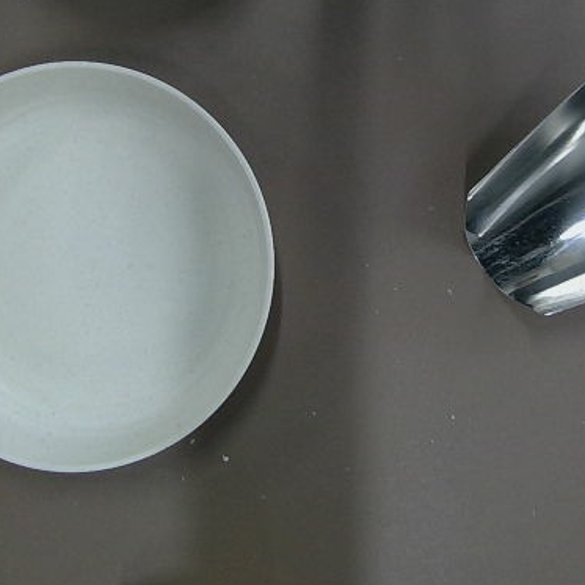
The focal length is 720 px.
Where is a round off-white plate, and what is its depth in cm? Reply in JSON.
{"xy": [76, 243], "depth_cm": 37.4}
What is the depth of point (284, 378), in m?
0.368
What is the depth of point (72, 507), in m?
0.374
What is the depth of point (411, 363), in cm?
36.4
